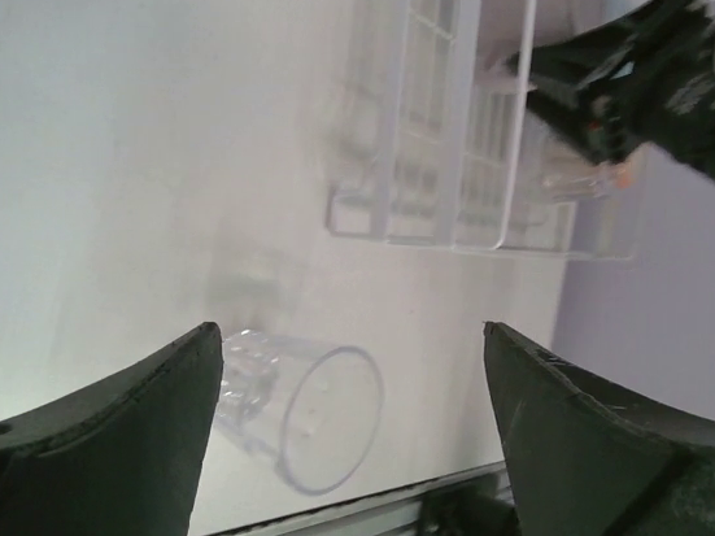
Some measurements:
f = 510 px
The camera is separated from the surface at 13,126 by 22 cm.
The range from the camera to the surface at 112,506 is 8 cm.
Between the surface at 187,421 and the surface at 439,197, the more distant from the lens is the surface at 439,197.
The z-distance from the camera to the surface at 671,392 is 78 cm.
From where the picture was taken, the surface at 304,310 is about 38 cm away.
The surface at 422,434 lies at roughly 54 cm from the camera.
